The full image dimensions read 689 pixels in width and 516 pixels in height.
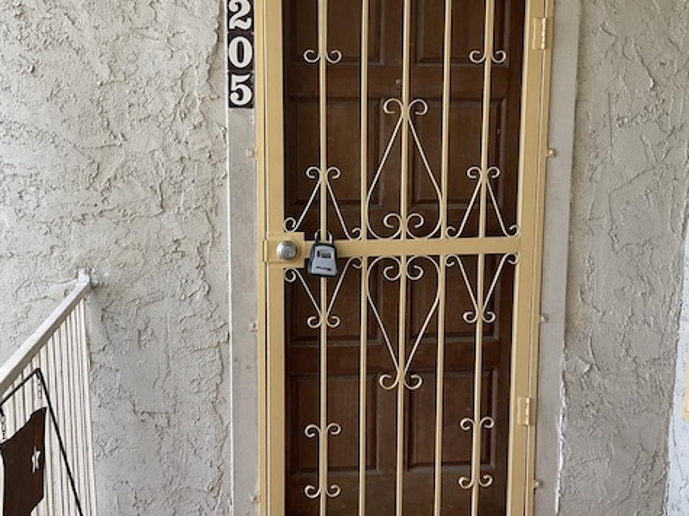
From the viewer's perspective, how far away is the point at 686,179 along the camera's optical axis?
2.45 metres

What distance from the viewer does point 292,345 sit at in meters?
2.35

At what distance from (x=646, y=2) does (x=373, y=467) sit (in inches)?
65.9

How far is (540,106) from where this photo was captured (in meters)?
2.32

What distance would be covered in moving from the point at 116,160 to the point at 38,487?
1035 millimetres

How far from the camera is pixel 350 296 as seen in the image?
2.36 meters

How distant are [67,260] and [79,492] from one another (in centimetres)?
65

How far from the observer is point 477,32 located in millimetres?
2303

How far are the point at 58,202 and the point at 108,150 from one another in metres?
0.21

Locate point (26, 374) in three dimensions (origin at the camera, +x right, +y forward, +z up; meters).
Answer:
(-0.66, 1.55, -0.24)

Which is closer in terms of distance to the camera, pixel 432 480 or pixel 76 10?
pixel 76 10

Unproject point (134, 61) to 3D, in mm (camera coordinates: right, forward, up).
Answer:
(-599, 2145, 560)

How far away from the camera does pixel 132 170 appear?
2.18m

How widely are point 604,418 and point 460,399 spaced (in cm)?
48

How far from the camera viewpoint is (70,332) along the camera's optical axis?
200 centimetres

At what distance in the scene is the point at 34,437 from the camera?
141 cm

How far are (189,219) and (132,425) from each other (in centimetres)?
65

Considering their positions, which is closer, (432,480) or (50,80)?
(50,80)

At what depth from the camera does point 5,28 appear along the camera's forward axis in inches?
81.8

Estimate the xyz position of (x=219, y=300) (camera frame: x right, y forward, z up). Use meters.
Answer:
(-0.37, 2.27, -0.13)
